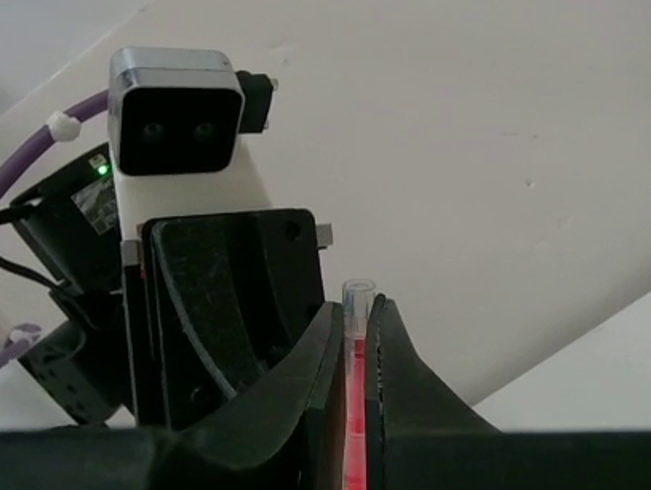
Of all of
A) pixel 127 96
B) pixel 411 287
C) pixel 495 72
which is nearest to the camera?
pixel 127 96

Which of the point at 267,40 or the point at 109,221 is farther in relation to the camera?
the point at 267,40

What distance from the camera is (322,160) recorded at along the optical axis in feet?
2.23

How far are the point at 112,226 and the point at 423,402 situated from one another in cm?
23.9

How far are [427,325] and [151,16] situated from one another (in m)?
0.44

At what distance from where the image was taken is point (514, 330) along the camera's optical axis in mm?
715

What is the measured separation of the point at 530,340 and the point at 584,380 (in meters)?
0.10

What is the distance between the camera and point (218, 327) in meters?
0.21

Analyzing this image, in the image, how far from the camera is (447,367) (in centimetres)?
73.1

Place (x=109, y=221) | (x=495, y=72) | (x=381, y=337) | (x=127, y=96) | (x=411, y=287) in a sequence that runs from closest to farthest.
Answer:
1. (x=381, y=337)
2. (x=127, y=96)
3. (x=109, y=221)
4. (x=495, y=72)
5. (x=411, y=287)

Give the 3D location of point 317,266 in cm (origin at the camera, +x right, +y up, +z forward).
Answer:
(-0.3, -0.8, 23.3)

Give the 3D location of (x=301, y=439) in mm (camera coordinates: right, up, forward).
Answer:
(-3, -22, 71)

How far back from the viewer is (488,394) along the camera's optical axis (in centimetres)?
73.6

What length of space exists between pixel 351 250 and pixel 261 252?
0.48 meters

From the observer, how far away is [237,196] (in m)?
0.25

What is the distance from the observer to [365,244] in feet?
2.29

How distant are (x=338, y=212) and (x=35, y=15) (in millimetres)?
377

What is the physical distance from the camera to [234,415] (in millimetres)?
84

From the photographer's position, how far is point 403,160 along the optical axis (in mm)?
675

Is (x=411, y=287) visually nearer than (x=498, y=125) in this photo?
No

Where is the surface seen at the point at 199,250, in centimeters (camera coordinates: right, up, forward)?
(-4.2, -0.2, 22.0)

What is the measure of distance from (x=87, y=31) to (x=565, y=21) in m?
0.50
